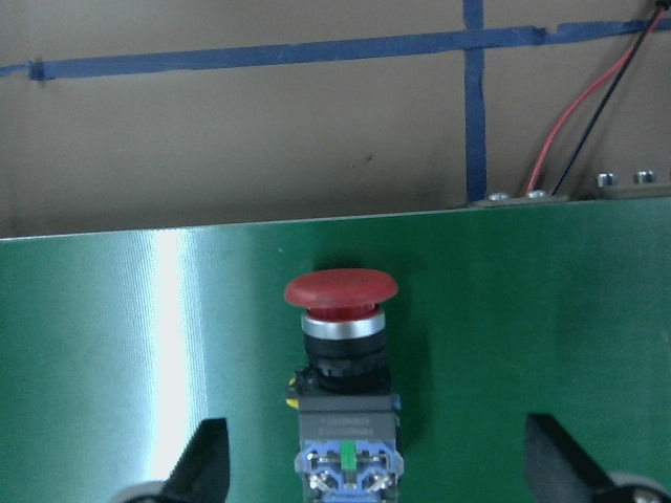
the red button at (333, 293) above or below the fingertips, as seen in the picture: above
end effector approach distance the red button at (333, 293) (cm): 1.4
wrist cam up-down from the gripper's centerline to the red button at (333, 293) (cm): 4.2 up
